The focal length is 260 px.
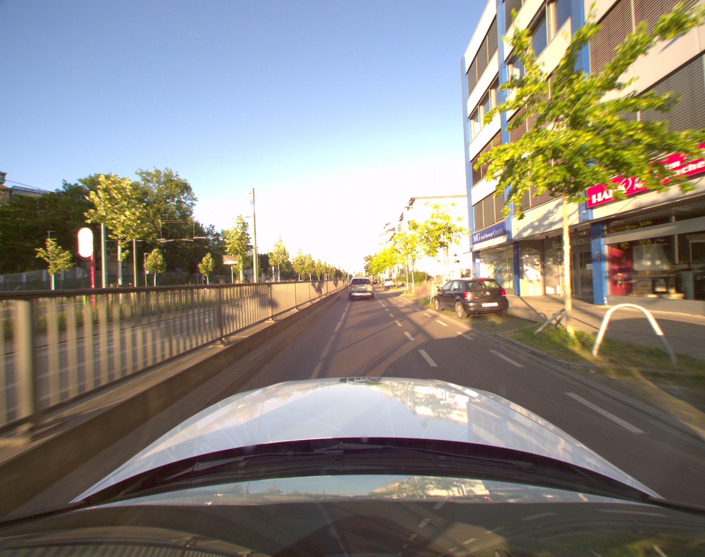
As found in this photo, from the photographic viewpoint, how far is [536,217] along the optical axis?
12589mm

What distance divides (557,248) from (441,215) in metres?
6.13

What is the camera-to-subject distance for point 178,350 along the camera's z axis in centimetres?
337

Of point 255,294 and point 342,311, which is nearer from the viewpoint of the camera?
point 255,294

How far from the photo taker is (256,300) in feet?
19.2

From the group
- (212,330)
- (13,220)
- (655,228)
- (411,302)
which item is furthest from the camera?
(13,220)

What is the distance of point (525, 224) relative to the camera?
44.1 ft

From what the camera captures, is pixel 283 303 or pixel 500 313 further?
pixel 500 313

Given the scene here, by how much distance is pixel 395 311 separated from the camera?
1210 cm

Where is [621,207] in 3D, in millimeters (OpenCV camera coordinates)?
(8471, -2196, 8454)

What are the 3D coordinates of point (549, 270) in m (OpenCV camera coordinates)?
(10.36, -0.34, 14.20)

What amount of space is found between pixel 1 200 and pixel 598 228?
8186cm

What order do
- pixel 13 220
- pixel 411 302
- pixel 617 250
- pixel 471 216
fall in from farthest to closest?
pixel 13 220, pixel 471 216, pixel 411 302, pixel 617 250

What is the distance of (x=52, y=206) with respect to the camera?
41076 mm

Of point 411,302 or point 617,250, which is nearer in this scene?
point 617,250

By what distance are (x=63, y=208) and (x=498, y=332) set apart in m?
61.3

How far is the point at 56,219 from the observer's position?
39.8 meters

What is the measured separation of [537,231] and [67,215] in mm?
60571

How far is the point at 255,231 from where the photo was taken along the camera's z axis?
2415 cm

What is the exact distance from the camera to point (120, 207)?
10.0 metres

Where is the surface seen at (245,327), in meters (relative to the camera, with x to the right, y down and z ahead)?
(-2.23, 1.00, 5.23)

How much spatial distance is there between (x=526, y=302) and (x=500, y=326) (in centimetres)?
531

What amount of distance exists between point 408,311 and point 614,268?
25.1 feet
